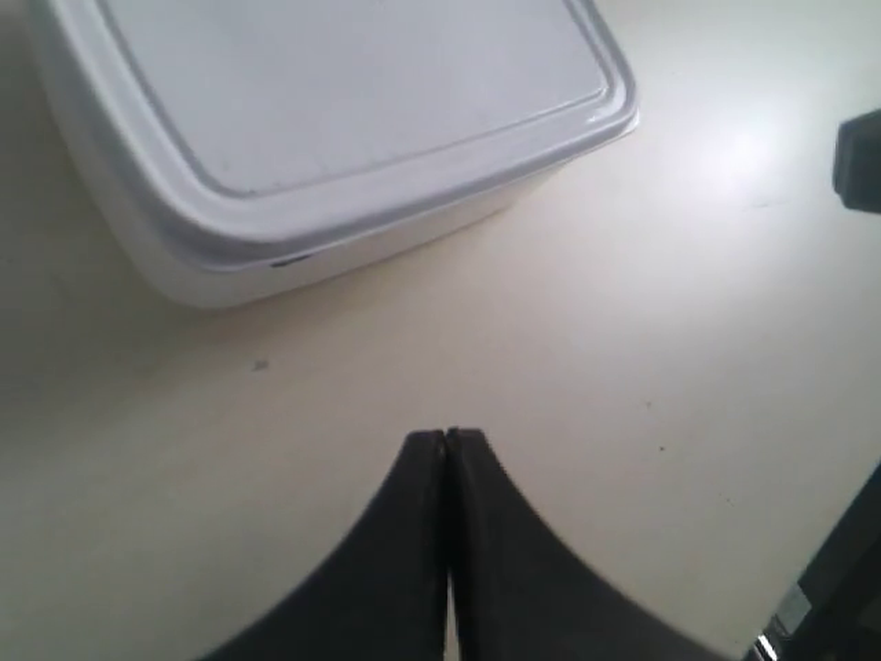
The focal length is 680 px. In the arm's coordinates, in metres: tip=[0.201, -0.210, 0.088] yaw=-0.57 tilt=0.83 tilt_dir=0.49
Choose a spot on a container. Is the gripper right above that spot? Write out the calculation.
Container: pixel (346, 97)
Where the gripper would land: (280, 506)
Gap right in the image ~ -0.015 m (measured parallel to the ground, though from here the point appears right of the landing spot)
Gap up in the image ~ 0.089 m
Image right, in the arm's axes = (cos(yaw), sin(yaw)) = (cos(-0.57), sin(-0.57)) = (0.842, -0.540)
Image up, in the arm's axes = (-sin(yaw), cos(yaw)) = (0.540, 0.842)
Move = gap right * image right + gap up * image up = -0.015 * (0.842, -0.540) + 0.089 * (0.540, 0.842) = (0.035, 0.083) m
New position = tip + move = (0.201, -0.210) + (0.035, 0.083) = (0.236, -0.127) m
Length of the move = sqrt(0.035**2 + 0.083**2) = 0.090 m
Lined up (within 0.02 m)? 0.090 >= 0.02, so no
